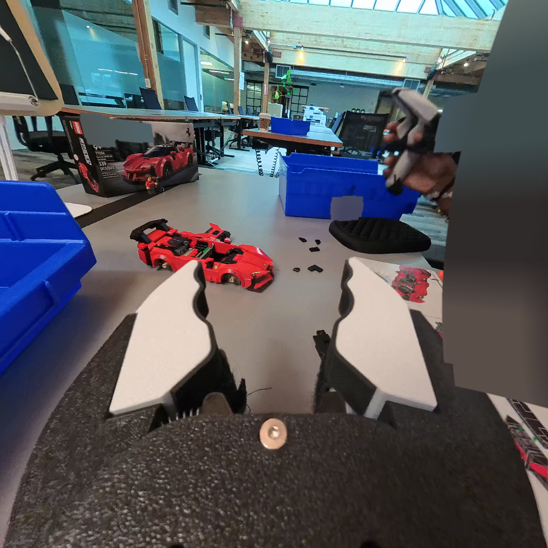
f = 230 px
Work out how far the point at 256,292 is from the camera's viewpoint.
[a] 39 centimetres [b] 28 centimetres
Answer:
b
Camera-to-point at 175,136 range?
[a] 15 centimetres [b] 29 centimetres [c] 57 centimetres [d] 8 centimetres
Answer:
c
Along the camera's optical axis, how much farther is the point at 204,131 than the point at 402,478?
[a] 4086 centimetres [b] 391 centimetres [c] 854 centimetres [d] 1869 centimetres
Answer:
b
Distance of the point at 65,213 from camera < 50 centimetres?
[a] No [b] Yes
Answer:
b
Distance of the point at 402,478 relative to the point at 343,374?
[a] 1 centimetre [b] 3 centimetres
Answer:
b
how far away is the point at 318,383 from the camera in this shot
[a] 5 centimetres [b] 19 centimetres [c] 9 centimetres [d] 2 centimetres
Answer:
b
